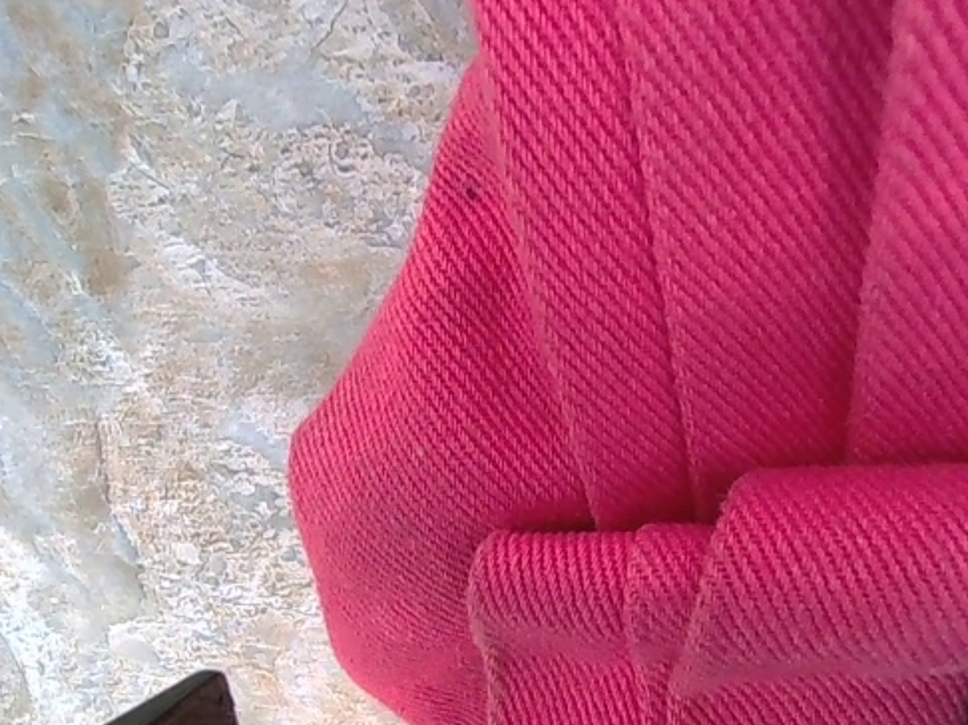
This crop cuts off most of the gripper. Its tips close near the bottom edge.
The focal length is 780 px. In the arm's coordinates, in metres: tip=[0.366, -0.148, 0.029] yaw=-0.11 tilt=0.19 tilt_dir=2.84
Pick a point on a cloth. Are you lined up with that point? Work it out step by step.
Cloth: at (779, 397)
Where the gripper would land: (607, 688)
Offset right in the image: about 0.018 m
Offset up in the image: about 0.037 m
Image right, in the arm's axes = (cos(yaw), sin(yaw)) = (cos(-0.11), sin(-0.11)) = (0.994, -0.110)
Image up, in the arm's axes = (-sin(yaw), cos(yaw)) = (0.110, 0.994)
Move = offset right * image right + offset up * image up = 0.018 * (0.994, -0.110) + 0.037 * (0.110, 0.994) = (0.022, 0.035) m
Goal = tip + move = (0.366, -0.148) + (0.022, 0.035) = (0.388, -0.113) m
Length of the move = sqrt(0.022^2 + 0.035^2) = 0.041 m
Lined up (within 0.02 m)? 0.041 >= 0.02, so no
